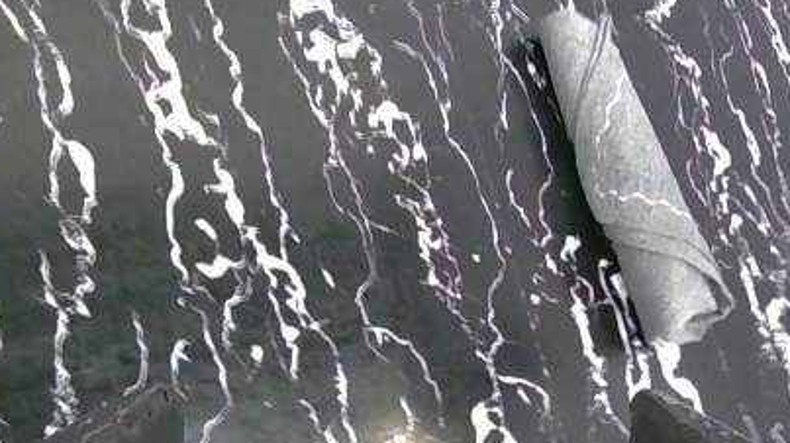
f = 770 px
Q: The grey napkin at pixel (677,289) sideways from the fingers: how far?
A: 166 mm to the right.
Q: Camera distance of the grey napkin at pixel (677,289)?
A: 491 mm, roughly.
